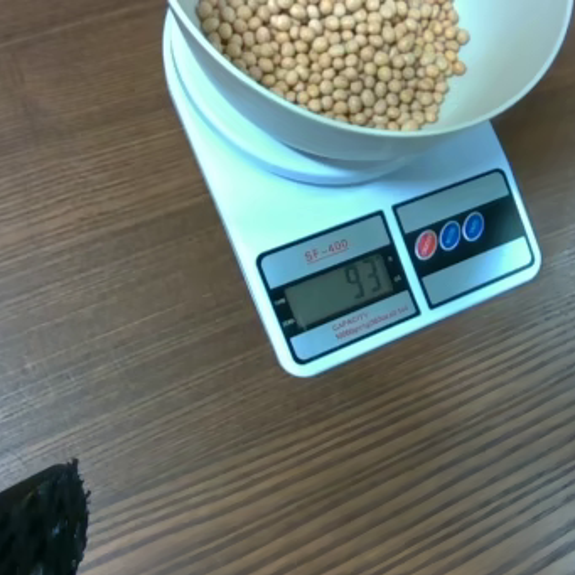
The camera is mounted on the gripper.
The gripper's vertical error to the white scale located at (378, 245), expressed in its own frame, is 2.0 cm down.
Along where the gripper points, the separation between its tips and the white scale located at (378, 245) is 18.4 cm.
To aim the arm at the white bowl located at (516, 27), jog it 7.3 cm to the right and 7.6 cm up.
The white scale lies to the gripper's right.
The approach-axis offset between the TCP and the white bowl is 19.9 cm.
